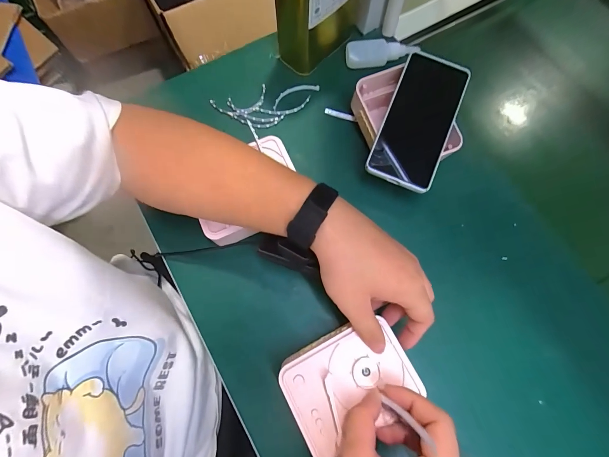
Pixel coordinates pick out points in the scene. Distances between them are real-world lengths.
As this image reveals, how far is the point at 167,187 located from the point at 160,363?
0.22 m

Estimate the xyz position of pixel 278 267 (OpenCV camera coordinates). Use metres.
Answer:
(-0.032, 0.048, 0.352)

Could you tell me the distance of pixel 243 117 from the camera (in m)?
0.40

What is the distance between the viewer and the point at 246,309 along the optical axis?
0.35 meters

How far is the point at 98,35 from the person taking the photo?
3.675ft

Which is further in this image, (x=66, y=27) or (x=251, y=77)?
(x=66, y=27)

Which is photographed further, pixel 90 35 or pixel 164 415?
pixel 90 35

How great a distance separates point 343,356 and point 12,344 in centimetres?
27.5

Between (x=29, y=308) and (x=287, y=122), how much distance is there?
0.34 meters

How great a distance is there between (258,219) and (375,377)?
196 mm

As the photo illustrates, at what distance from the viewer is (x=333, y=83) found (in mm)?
416

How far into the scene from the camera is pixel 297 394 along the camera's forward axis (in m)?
0.29

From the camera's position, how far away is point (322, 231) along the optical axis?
23.9 cm

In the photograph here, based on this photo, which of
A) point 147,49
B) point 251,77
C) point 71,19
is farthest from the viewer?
point 147,49

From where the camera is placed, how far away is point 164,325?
0.34 m

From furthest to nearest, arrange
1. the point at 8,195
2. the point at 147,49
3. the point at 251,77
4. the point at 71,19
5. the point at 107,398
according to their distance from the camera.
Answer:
the point at 147,49 > the point at 71,19 > the point at 251,77 > the point at 107,398 > the point at 8,195

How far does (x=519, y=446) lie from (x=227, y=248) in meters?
0.45

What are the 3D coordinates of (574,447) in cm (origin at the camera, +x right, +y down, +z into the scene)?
(32.1, 26.0, 34.2)

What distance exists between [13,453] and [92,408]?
0.304 feet

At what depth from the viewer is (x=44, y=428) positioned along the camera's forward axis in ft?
0.71

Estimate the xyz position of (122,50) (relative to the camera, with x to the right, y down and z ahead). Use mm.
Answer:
(-745, -731, 1180)

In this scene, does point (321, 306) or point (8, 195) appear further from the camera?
point (321, 306)

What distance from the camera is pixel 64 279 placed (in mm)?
257
